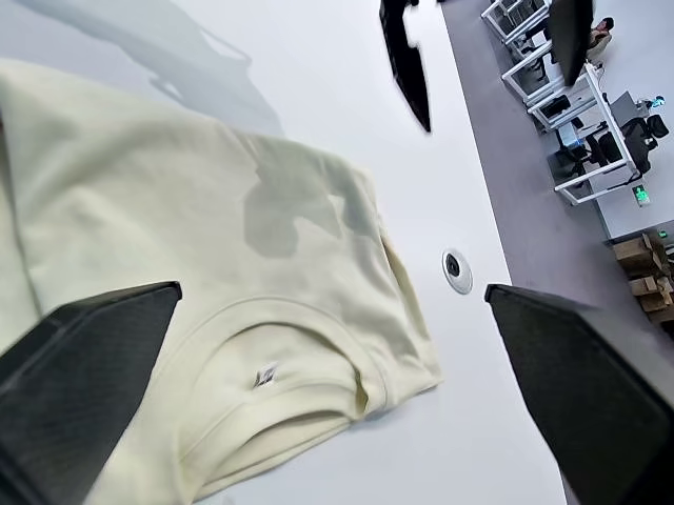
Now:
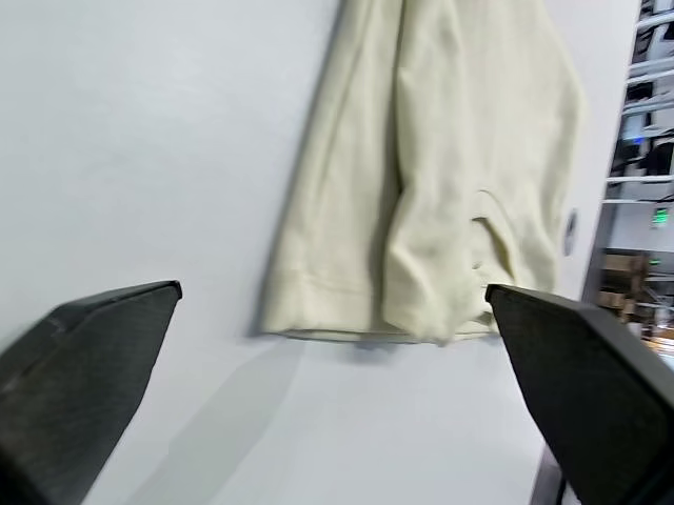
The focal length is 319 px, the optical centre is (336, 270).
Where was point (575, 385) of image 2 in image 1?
on the gripper
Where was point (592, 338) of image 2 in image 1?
on the gripper
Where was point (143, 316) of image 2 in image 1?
on the gripper
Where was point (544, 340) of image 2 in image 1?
on the gripper
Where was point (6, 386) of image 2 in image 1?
on the gripper
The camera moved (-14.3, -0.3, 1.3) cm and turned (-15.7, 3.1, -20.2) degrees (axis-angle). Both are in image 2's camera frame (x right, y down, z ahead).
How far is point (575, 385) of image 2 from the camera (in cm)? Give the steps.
In image 1: it moves with the camera, so can't triangulate
Estimated depth: about 6.4 cm
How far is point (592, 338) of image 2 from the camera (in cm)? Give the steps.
In image 1: it moves with the camera, so can't triangulate
Estimated depth: about 6.0 cm
